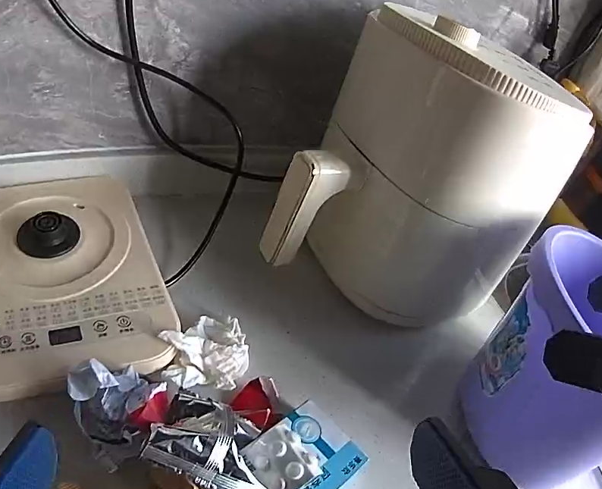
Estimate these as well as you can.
### How far off is the spot at column 43, row 380 from whoever took this picture?
258 millimetres.

### How far off is the spot at column 343, row 142 from whoever took this picture?
403 millimetres.

### How far off is the spot at column 2, row 173 from whoever took this picture?
377 millimetres.

### How far off is the spot at column 465, row 166 from whoever took this picture?
322 millimetres.

### How far off is the spot at column 214, row 360 from whoever took this picture?
326 millimetres.

